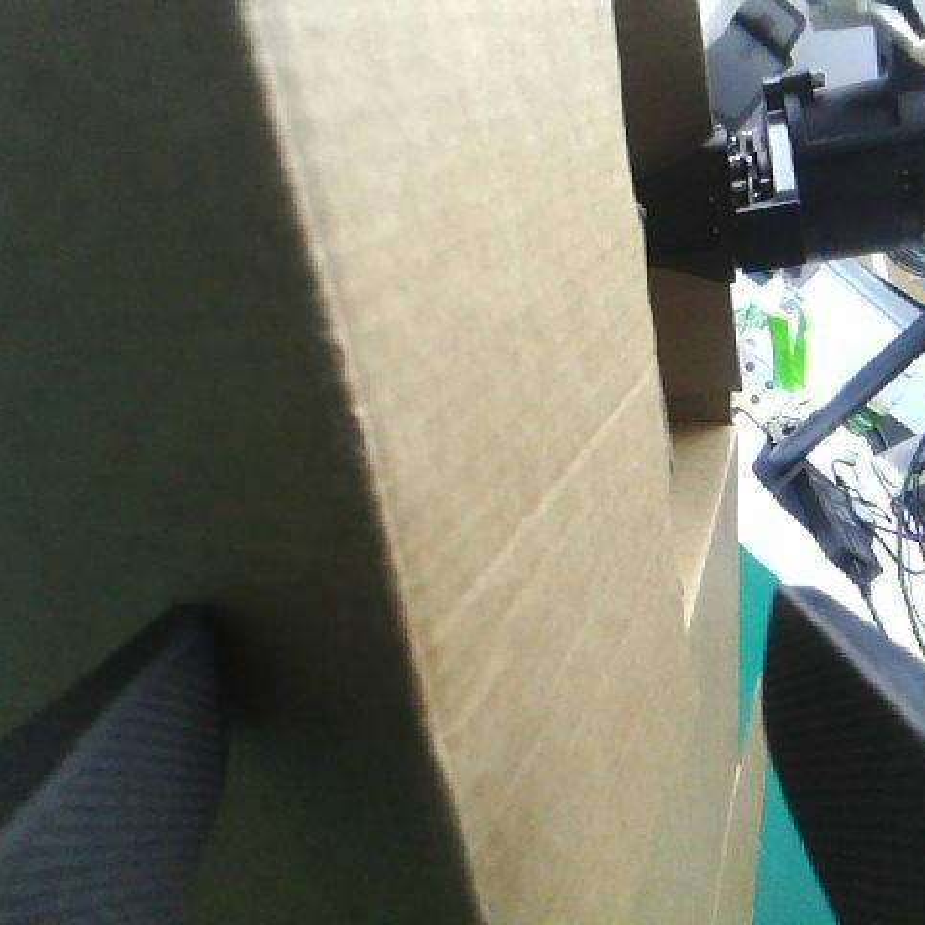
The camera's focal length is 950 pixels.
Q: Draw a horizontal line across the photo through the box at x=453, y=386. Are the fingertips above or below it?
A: below
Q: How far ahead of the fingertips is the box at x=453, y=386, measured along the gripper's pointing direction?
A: 0.012 metres
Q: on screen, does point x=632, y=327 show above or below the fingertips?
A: above
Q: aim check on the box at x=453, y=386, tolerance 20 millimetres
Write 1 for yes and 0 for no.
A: 0
